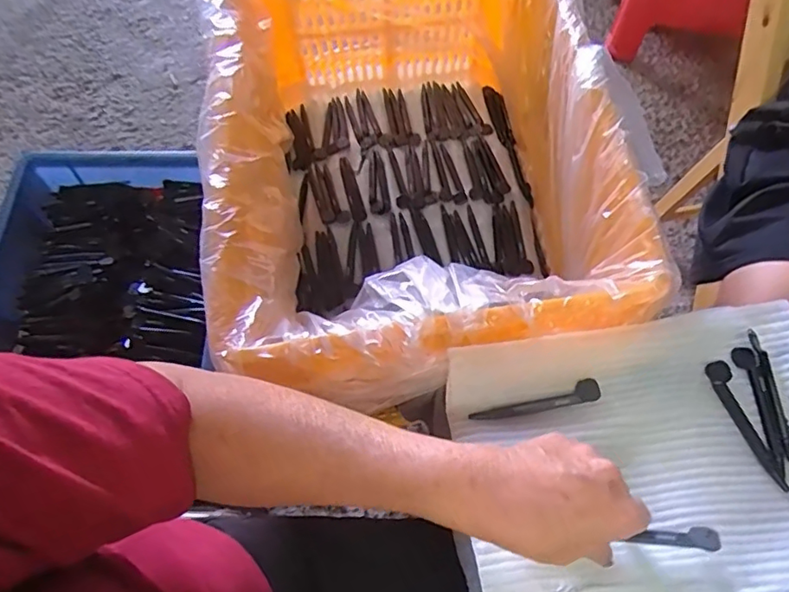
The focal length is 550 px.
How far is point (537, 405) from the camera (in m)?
0.40
